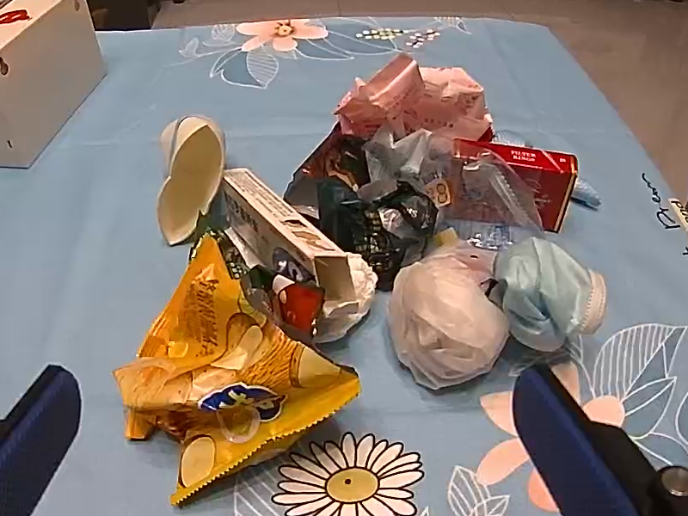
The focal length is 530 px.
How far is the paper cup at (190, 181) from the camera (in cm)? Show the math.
Real size ≈ 3.9 cm
Edge pixels: (163, 181), (221, 182)
Size in pixels = sqrt((221 - 163)^2 + (182 - 181)^2) = 58 px
Distance from the camera = focal length * real size / size in pixels = 530 * 3.9 / 58 = 35.6 cm
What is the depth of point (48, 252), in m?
0.38
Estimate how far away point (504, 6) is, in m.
1.69
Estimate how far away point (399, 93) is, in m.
0.31
